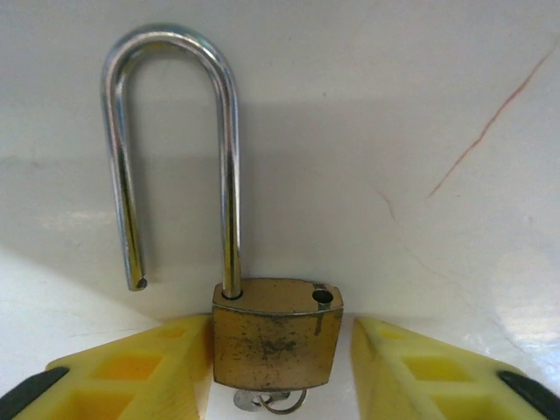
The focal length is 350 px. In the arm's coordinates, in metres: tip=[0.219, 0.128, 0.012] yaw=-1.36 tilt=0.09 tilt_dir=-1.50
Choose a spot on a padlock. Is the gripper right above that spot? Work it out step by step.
Padlock: pixel (273, 337)
Where the gripper would land: (283, 332)
Error right in the picture ~ -0.003 m
Error up in the picture ~ 0.009 m
Picture right, in the arm's axes = (cos(yaw), sin(yaw)) = (cos(-1.36), sin(-1.36)) = (0.209, -0.978)
Picture up, in the arm's axes = (-sin(yaw), cos(yaw)) = (0.978, 0.209)
Move = error right * picture right + error up * picture up = -0.003 * (0.209, -0.978) + 0.009 * (0.978, 0.209) = (0.008, 0.005) m
Goal = tip + move = (0.219, 0.128) + (0.008, 0.005) = (0.227, 0.133) m
Length of the move = sqrt(0.008**2 + 0.005**2) = 0.009 m
Lined up (within 0.02 m)? 0.009 < 0.02, so yes
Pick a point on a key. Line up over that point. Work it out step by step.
Key: pixel (245, 400)
Where the gripper would land: (283, 332)
Error right in the picture ~ -0.011 m
Error up in the picture ~ -0.024 m
Picture right, in the arm's axes = (cos(yaw), sin(yaw)) = (cos(-1.36), sin(-1.36)) = (0.209, -0.978)
Picture up, in the arm's axes = (-sin(yaw), cos(yaw)) = (0.978, 0.209)
Move = error right * picture right + error up * picture up = -0.011 * (0.209, -0.978) + (-0.024) * (0.978, 0.209) = (-0.026, 0.006) m
Goal = tip + move = (0.219, 0.128) + (-0.026, 0.006) = (0.193, 0.134) m
Length of the move = sqrt((-0.026)**2 + 0.006**2) = 0.027 m
Lined up already (within 0.02 m)? 0.027 >= 0.02, so no
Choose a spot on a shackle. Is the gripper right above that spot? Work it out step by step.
Shackle: pixel (229, 175)
Where the gripper would land: (283, 332)
Error right in the picture ~ -0.011 m
Error up in the picture ~ 0.047 m
Picture right, in the arm's axes = (cos(yaw), sin(yaw)) = (cos(-1.36), sin(-1.36)) = (0.209, -0.978)
Picture up, in the arm's axes = (-sin(yaw), cos(yaw)) = (0.978, 0.209)
Move = error right * picture right + error up * picture up = -0.011 * (0.209, -0.978) + 0.047 * (0.978, 0.209) = (0.044, 0.021) m
Goal = tip + move = (0.219, 0.128) + (0.044, 0.021) = (0.263, 0.149) m
Length of the move = sqrt(0.044**2 + 0.021**2) = 0.049 m
Lined up (within 0.02 m)? 0.049 >= 0.02, so no
